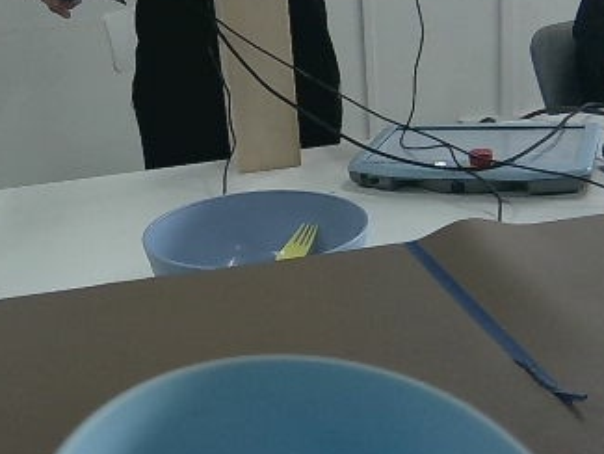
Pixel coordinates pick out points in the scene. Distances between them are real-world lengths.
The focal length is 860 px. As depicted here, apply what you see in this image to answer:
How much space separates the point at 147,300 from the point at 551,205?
56.6cm

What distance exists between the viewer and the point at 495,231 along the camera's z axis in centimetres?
66.7

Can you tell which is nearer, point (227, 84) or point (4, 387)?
point (4, 387)

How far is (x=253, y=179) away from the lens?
120.2cm

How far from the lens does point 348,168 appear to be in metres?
1.22

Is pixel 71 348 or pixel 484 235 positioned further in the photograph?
pixel 484 235

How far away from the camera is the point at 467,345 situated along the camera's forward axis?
515 millimetres

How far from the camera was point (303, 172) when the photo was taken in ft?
4.00

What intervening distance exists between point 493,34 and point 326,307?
7.413 ft

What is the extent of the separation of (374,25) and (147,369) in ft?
7.19

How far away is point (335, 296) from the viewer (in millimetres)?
586

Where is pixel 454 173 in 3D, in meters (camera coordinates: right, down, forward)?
(0.183, -0.064, 1.068)

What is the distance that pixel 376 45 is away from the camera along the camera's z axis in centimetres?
259.2

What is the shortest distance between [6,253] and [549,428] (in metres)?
0.74

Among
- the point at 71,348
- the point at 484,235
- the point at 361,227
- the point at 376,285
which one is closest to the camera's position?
the point at 71,348

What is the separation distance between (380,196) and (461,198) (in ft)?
0.32

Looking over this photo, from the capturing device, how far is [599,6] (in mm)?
1530

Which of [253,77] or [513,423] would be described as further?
[253,77]

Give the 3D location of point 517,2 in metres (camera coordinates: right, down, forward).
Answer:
(0.640, -0.670, 2.651)

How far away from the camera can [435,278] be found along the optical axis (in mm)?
604

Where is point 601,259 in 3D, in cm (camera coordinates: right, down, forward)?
(20.4, 2.2, 61.6)

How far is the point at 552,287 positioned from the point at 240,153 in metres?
0.71

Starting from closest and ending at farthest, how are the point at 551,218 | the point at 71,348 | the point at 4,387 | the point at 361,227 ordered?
the point at 4,387 → the point at 71,348 → the point at 361,227 → the point at 551,218
